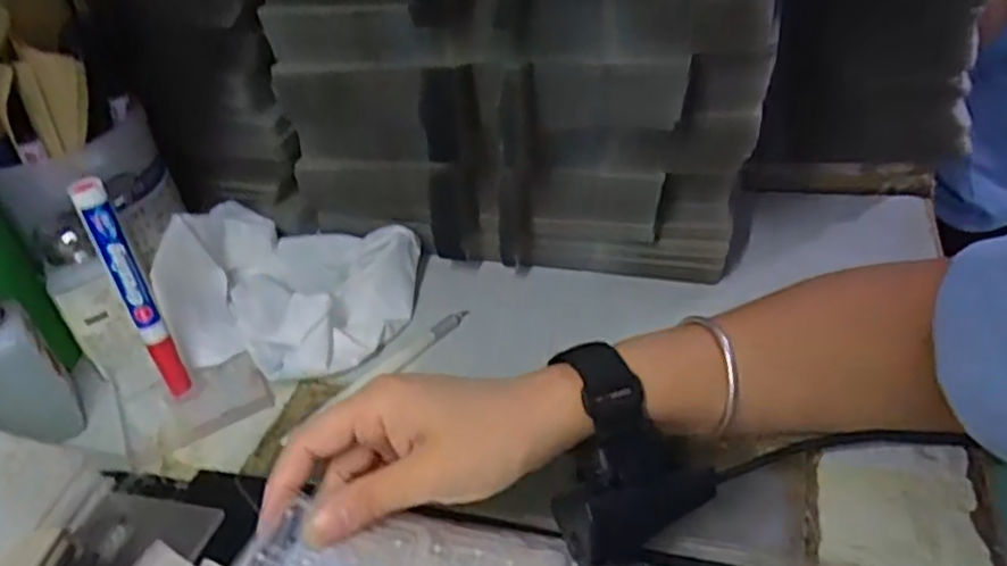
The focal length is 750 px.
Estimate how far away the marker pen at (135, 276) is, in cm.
42.9
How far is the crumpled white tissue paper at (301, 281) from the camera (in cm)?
51.5
